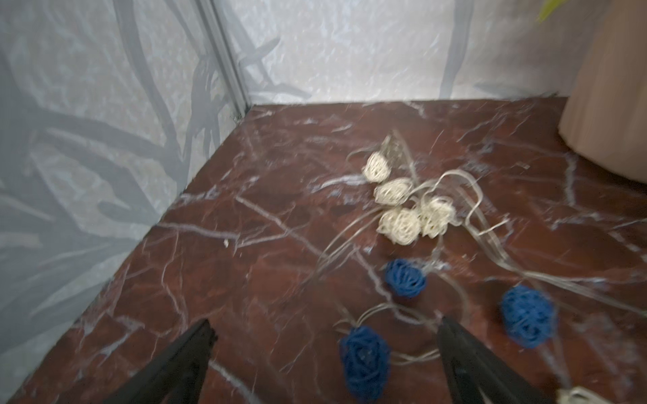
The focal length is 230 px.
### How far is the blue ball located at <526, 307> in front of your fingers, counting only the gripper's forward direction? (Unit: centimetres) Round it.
3cm

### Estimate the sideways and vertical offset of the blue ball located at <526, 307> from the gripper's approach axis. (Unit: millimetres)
right 122mm, down 26mm

